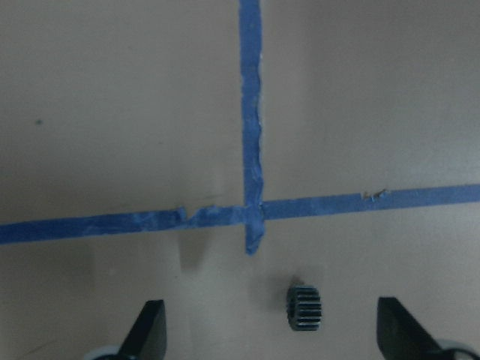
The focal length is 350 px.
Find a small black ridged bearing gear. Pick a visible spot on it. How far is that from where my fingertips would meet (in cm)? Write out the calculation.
Where the fingertips would meet: at (268, 305), depth ≈ 16.0 cm
Small black ridged bearing gear: at (304, 305), depth ≈ 16.8 cm
Ahead = object depth - fingertip depth = 16.8 - 16.0 = 0.8 cm
Right of the fingertips ≈ 1.8 cm
Down from the fingertips ≈ 0.3 cm
Total distance = sqrt(ahead^2 + right^2 + down^2) = sqrt(0.8^2 + 1.8^2 + 0.3^2) = 2.0 cm
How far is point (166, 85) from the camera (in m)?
0.149
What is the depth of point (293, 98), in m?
0.157
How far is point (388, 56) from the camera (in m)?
0.158
